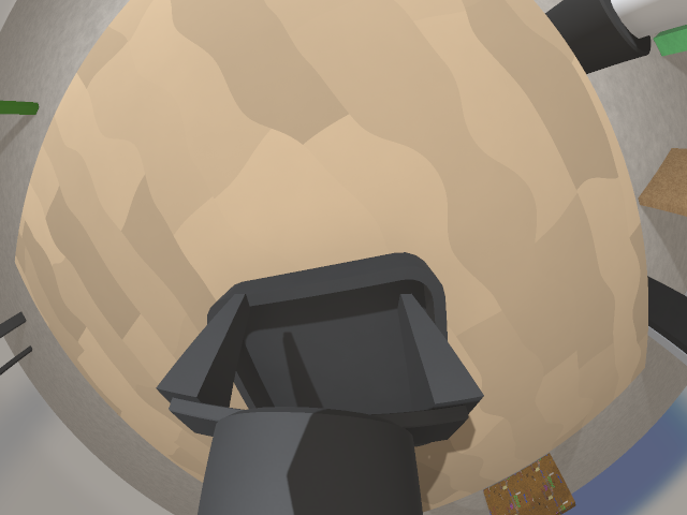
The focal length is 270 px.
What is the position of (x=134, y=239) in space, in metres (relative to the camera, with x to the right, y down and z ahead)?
(-0.170, -0.014, 0.176)

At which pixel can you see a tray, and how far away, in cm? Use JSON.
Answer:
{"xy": [333, 335], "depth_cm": 18.5}

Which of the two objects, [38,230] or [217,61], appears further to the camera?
[38,230]

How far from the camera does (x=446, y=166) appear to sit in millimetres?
152

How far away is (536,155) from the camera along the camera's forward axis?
0.145 metres

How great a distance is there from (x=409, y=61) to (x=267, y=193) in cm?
12.3

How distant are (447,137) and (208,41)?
177mm

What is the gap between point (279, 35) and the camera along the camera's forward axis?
0.132 m

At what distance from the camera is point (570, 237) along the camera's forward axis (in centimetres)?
15.9

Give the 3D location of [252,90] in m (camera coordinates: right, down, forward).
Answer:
(-0.057, -0.106, 0.143)

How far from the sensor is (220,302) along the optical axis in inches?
6.07

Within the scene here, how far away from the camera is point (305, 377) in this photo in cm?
19.8

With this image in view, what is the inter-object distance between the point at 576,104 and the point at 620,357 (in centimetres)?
29.7

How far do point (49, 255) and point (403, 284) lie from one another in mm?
390

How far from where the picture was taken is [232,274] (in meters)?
0.179

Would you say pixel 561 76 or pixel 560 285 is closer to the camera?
pixel 561 76

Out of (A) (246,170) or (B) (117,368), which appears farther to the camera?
(B) (117,368)

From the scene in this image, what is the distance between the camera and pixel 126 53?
0.130 meters
